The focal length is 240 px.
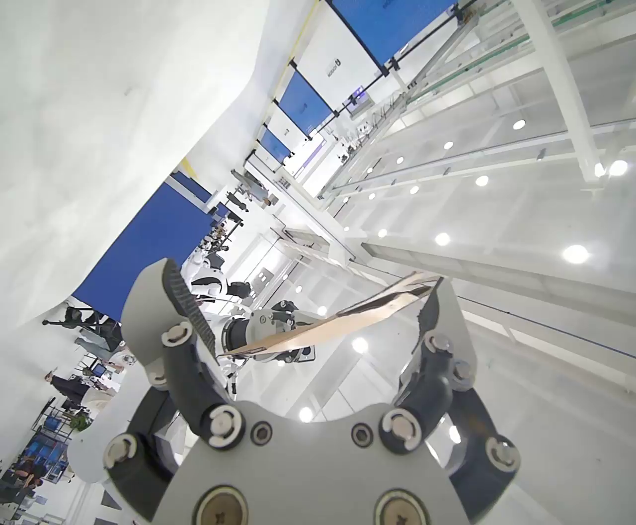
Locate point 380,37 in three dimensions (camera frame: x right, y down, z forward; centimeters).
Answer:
(82.8, -270.7, 260.8)

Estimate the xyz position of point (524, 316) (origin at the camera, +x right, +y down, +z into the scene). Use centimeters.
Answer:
(368.5, 81.9, 388.4)

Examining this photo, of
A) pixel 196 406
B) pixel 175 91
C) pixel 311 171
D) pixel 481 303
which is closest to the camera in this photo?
pixel 196 406

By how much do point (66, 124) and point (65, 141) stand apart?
0.02m

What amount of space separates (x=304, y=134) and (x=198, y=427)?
5507mm

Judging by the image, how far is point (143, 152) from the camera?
32.3 cm

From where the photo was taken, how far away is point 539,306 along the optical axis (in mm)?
3774

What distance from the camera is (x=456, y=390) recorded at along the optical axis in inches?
3.15

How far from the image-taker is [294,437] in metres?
0.06

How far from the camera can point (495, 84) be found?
4283mm

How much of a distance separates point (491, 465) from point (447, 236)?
5.51 meters

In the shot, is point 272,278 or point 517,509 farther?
point 272,278

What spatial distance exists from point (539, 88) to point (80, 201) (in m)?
6.14

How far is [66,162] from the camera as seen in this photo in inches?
7.99

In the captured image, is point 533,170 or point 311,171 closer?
point 533,170

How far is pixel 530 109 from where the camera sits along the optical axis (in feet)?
12.49

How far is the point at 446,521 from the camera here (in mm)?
45

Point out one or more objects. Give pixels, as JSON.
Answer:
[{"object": "carton", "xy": [348, 318]}]
